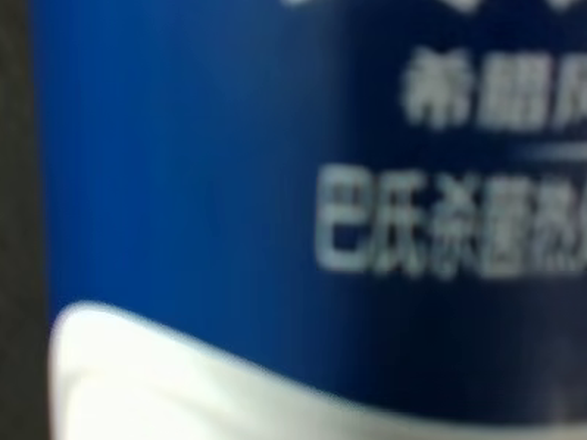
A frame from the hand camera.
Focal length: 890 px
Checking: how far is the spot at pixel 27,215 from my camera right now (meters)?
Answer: The camera is separated from the spot at pixel 27,215 by 0.137 m.
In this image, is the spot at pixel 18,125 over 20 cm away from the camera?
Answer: No
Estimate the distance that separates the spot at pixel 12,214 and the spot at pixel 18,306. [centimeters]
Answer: The spot at pixel 18,306 lies at a distance from the spot at pixel 12,214 of about 1.4 cm.
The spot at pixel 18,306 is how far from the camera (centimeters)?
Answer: The spot at pixel 18,306 has a depth from the camera of 13.8 cm.
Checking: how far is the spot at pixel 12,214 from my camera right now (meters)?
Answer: From the viewpoint of this photo, the spot at pixel 12,214 is 0.137 m away.
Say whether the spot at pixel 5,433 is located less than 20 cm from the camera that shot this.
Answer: Yes
